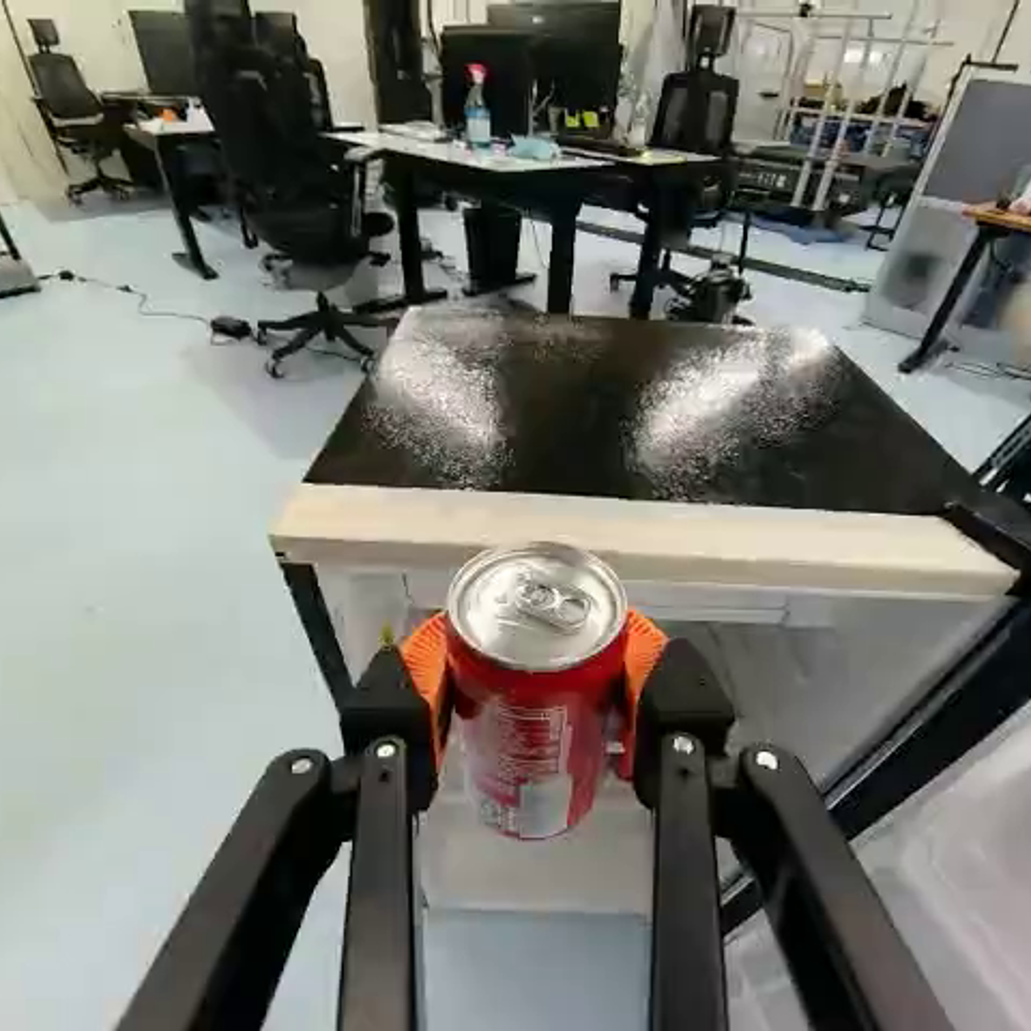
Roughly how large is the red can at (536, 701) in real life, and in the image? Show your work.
True size ~ 11.3 cm
Opposite edges: (536, 544), (536, 838)
Size in the image = 838 - 544 = 294 px
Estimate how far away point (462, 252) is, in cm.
376.5
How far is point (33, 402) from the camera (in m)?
1.927
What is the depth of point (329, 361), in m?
2.298
